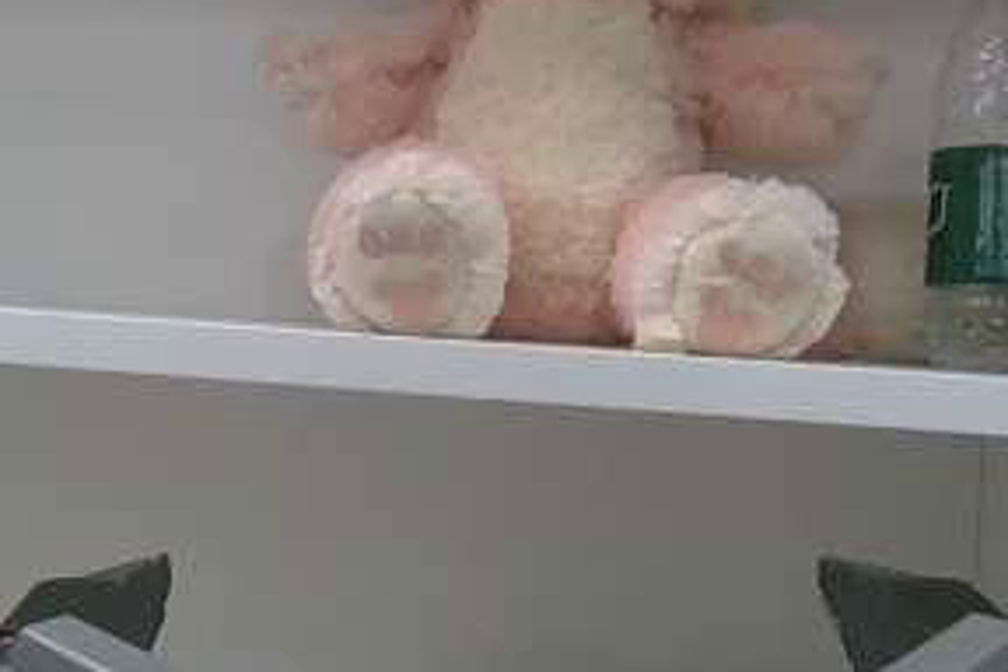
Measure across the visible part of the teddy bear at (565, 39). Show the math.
True size ≈ 21.4 cm
Edges: (346, 25), (877, 59)
Size in the image = √((877 − 346)² + (59 − 25)²) = 532 px
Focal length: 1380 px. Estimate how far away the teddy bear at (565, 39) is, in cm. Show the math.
Depth = focal length × true size / size in the image = 1380 × 21.4 / 532 = 55.5 cm
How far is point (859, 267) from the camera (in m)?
0.610
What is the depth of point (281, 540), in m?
0.677
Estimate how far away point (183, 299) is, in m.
0.687
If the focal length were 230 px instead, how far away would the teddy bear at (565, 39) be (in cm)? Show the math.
Depth = focal length × true size / size in the image = 230 × 21.4 / 532 = 9.3 cm
